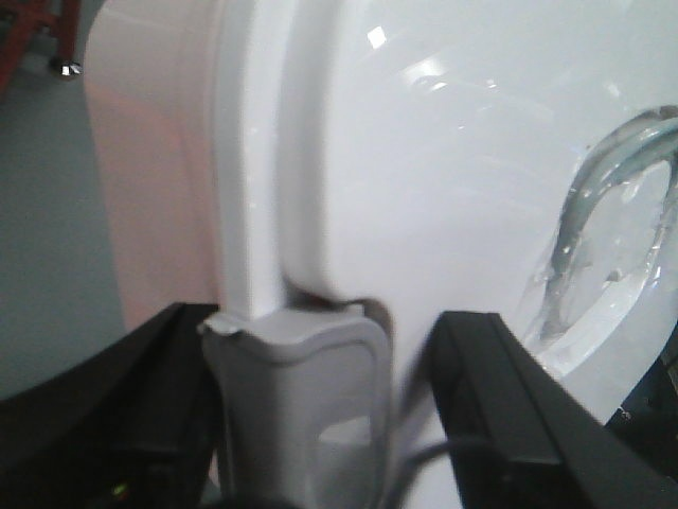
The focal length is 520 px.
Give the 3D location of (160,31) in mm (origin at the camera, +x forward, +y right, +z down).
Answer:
(92, -29, -35)

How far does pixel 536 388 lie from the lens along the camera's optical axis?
84 mm

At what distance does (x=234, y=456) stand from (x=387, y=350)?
0.113 feet

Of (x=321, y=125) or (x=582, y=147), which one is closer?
(x=321, y=125)

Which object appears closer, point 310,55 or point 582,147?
point 310,55

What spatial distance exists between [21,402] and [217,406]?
0.102 ft

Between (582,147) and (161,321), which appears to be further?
(582,147)

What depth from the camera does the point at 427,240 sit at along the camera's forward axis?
0.108 m

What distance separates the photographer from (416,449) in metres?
0.128

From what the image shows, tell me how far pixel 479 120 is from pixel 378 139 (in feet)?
0.090

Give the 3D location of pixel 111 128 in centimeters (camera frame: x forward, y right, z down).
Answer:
(11.0, -4.5, -2.1)

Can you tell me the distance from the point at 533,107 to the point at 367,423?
0.077 meters

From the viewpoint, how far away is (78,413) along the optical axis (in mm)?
69

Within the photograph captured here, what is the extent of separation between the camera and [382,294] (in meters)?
0.101

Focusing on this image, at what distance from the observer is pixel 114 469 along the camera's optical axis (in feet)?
0.237

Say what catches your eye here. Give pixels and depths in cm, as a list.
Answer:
- grey latch (298, 403): 8.8 cm
- white bin (445, 159): 10.3 cm

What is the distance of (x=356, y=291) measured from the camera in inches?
3.79

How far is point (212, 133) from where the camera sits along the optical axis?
0.085 meters
